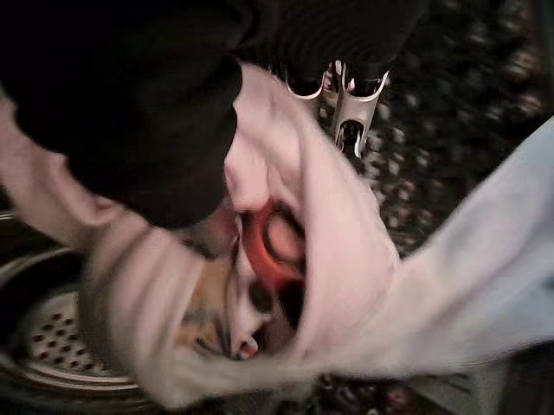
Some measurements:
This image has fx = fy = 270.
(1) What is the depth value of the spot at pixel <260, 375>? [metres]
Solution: ~0.109 m
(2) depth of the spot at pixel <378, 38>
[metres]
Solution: ~0.063 m
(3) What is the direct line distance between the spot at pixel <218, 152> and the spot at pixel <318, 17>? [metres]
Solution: ~0.034 m
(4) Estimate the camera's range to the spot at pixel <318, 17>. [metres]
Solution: ~0.055 m
